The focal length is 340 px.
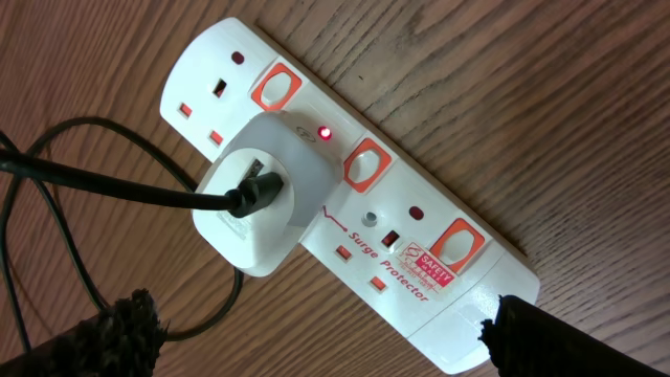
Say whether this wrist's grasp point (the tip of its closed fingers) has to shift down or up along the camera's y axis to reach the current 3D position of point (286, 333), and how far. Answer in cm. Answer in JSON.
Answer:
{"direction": "down", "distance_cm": 6.2}

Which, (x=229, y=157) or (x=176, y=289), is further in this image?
(x=176, y=289)

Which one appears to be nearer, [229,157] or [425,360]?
[229,157]

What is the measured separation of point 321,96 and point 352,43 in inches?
1.32

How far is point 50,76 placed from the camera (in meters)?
0.231

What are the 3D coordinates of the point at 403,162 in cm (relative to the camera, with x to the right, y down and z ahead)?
(3.2, -1.1, 15.3)

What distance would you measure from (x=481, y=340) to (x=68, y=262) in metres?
0.308

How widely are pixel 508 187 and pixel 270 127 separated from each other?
11.3 cm

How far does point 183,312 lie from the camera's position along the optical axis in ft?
0.811

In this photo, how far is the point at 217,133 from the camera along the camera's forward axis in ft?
0.563

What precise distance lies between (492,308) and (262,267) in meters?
0.103

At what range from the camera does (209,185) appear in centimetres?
13.8

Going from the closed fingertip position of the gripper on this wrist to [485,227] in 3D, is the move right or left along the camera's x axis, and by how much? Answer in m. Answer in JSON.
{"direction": "right", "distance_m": 0.069}

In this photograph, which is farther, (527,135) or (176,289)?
(176,289)

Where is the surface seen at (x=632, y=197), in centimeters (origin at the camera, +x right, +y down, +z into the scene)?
(13.1, 0.5, 14.6)

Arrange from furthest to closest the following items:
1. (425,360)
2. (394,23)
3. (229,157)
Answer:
(425,360)
(394,23)
(229,157)

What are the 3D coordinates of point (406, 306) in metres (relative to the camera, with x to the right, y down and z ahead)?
(0.036, 0.057, 0.162)

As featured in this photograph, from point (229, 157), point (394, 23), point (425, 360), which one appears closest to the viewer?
point (229, 157)

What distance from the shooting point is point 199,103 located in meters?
0.171

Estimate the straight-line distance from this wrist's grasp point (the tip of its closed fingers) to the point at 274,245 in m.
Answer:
0.050

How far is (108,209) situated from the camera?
9.66 inches

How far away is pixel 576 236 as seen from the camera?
156 mm

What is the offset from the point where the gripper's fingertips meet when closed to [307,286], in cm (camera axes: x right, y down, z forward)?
(-1.5, 2.7, 11.4)

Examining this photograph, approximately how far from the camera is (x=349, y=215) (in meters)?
0.160

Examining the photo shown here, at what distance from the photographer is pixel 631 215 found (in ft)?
0.483

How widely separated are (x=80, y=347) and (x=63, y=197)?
24.9cm

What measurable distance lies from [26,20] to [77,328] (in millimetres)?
259
